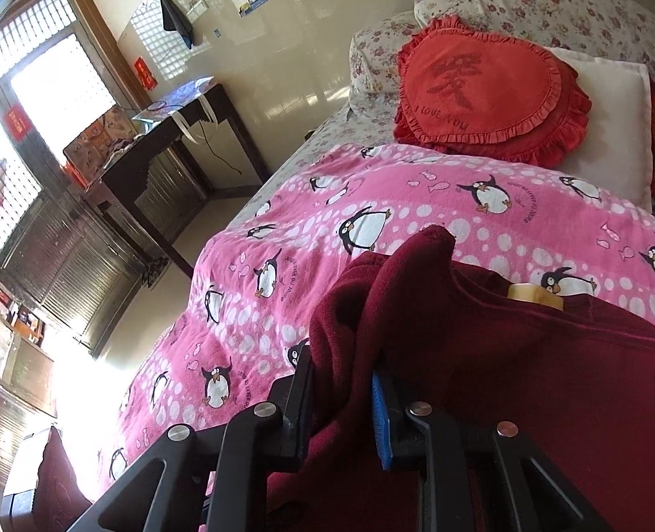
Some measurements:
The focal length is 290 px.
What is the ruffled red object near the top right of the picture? A cushion
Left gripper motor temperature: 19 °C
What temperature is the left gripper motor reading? 19 °C
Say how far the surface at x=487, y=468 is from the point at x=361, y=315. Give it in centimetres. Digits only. 7.4
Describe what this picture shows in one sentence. Two black grippers are at a dark red garment on a bed with a penguin-patterned blanket, with pillows at the head and a dark table near a bright doorway.
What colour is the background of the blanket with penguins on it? Pink
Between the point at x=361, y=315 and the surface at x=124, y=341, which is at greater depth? surface at x=124, y=341
